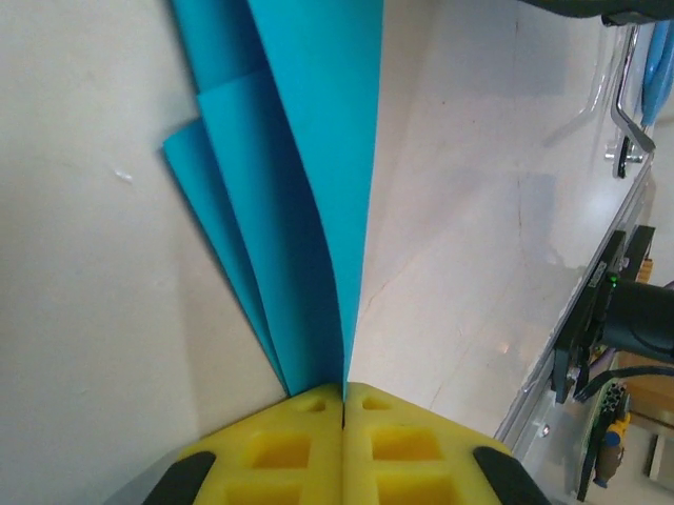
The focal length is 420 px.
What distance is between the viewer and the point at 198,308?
65 mm

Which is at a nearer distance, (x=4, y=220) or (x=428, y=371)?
(x=4, y=220)

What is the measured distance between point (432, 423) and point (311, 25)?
67mm

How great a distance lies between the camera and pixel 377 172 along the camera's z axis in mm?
92

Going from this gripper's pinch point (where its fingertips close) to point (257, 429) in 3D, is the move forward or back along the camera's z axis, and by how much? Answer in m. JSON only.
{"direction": "back", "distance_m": 0.023}

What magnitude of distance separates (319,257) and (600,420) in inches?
30.60

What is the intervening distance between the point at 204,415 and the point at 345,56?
0.212 ft

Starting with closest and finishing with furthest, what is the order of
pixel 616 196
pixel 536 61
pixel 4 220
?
pixel 4 220, pixel 536 61, pixel 616 196

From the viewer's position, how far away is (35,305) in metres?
0.048

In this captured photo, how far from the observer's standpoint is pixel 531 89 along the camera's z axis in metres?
0.154

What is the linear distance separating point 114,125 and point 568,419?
0.522 m

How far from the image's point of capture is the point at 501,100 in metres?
0.135

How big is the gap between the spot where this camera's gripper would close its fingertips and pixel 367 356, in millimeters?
16

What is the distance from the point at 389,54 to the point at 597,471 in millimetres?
763

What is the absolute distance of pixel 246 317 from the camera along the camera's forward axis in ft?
0.237

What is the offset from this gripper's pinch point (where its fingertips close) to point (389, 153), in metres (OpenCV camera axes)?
(0.010, -0.057, 0.001)

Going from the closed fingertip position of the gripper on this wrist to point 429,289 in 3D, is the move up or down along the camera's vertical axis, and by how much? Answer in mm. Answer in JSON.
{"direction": "up", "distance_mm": 23}

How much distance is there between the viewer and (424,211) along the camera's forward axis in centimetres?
11.2

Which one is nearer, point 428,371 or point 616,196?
point 428,371

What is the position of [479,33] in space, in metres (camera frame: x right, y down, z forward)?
(0.040, -0.061, 0.114)

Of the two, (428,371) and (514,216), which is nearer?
(428,371)

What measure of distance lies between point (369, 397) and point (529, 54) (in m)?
0.132

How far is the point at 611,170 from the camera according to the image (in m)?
0.328

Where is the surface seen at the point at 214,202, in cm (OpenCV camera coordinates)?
(-1.8, -0.7, 6.0)

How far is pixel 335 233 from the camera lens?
0.075 meters

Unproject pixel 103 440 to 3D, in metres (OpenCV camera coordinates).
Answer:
(-0.033, 0.026, 0.057)

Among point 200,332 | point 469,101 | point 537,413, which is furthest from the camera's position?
point 537,413
